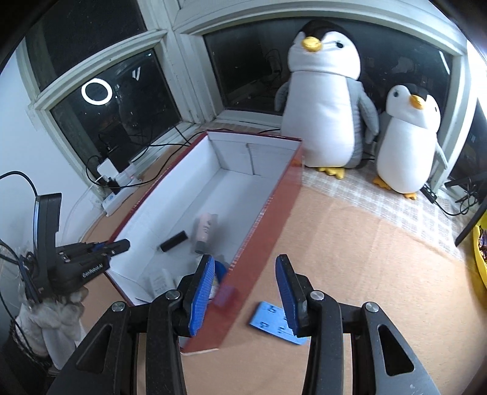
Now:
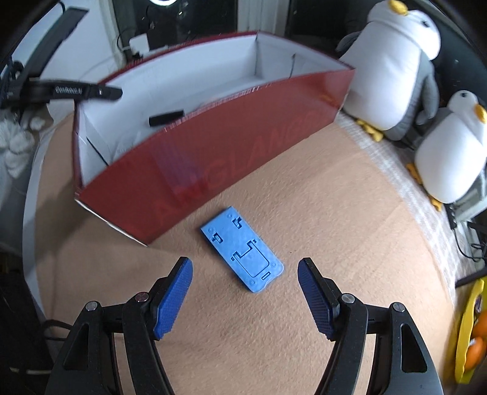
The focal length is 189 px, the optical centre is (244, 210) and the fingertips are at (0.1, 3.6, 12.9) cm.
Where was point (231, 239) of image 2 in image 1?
[272, 321]
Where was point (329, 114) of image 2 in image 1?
[296, 180]
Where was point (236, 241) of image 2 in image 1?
[276, 321]
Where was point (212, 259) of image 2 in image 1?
[267, 337]
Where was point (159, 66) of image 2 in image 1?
[148, 206]
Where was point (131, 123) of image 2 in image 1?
[148, 258]
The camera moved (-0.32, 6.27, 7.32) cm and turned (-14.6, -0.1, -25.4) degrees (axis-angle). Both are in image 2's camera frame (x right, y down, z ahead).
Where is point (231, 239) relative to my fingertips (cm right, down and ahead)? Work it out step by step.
Same point in image 1: (272, 321)
Lens distortion: too large to triangulate
Estimated depth ≈ 16.5 cm
Right of the camera = (x - centre x) × depth / focal length = (231 - 244) × 16.5 / 189 = -1.1 cm
Down from the camera = (y - centre y) × depth / focal length = (239 - 210) × 16.5 / 189 = 2.5 cm
From the fingertips = (right, down, depth) - fingertips = (-1.1, 2.5, 16.5) - (0.1, 3.6, 12.9) = (-1.2, -1.1, 3.6) cm
Would the fingertips close on that exact spot? no
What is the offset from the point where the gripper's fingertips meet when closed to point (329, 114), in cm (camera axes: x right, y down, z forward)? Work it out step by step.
Same point in image 1: (296, 180)
Lens distortion: too large to triangulate
Estimated depth ≈ 21.8 cm
Right of the camera ≈ 11.8 cm
Down from the camera ≈ -13.4 cm
From the fingertips = (right, down, depth) - fingertips = (11.8, -13.4, 21.8) - (0.1, 3.6, 12.9) = (11.7, -17.0, 8.9) cm
Would the fingertips close on that exact spot? no
